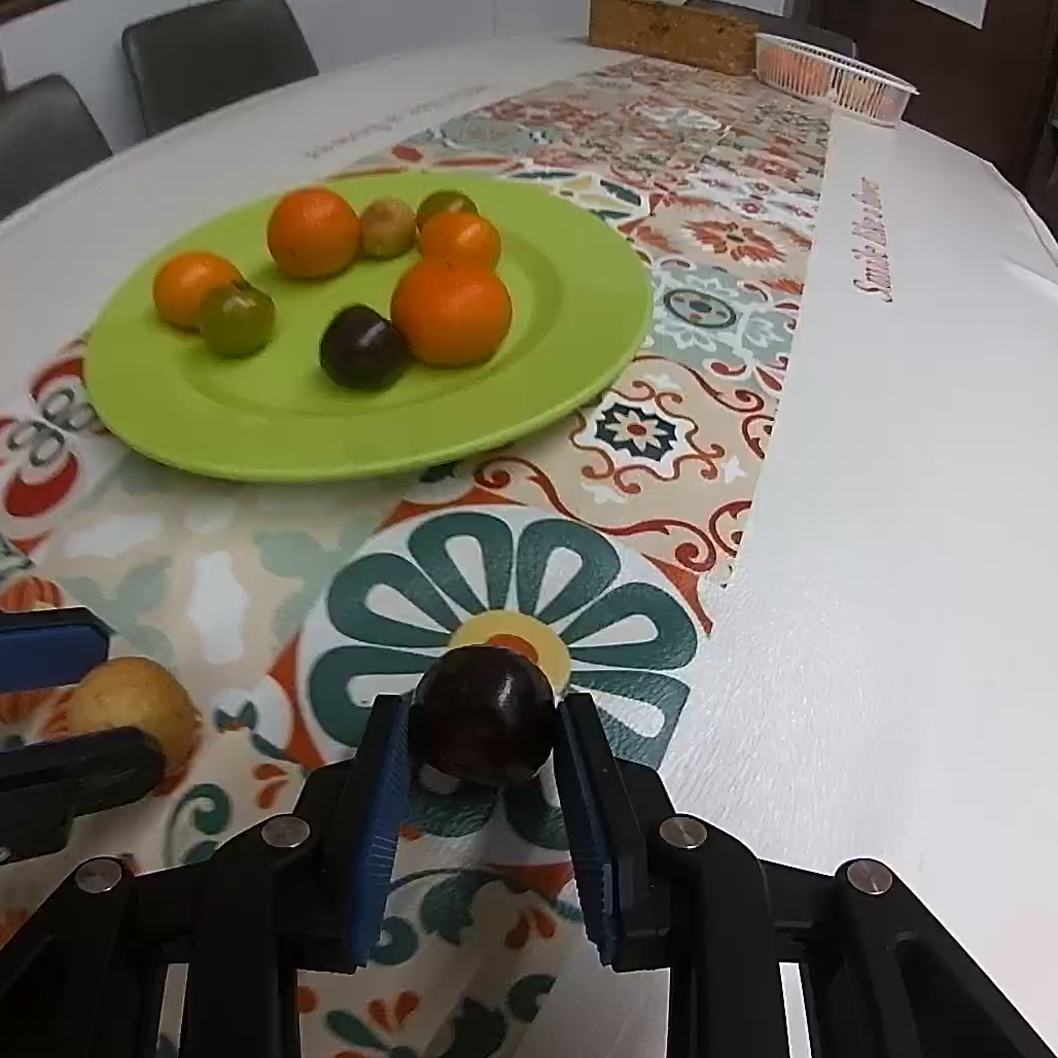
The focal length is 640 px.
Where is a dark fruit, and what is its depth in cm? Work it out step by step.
Location: (482, 713)
Edges: (470, 781), (497, 647)
Size in pixels = √((497 - 470)² + (781 - 647)²) = 137 px
Real size ≈ 2.6 cm
Distance from the camera = focal length · real size / size in pixels = 640 · 2.6 / 137 = 12.1 cm
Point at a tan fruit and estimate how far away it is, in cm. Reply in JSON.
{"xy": [127, 690], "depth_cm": 10.9}
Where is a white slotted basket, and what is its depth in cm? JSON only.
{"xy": [796, 67], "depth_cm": 63.3}
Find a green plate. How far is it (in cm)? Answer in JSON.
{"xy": [265, 416], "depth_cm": 18.5}
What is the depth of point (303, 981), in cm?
10.3
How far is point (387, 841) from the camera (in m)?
0.09
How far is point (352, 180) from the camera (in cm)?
28.7
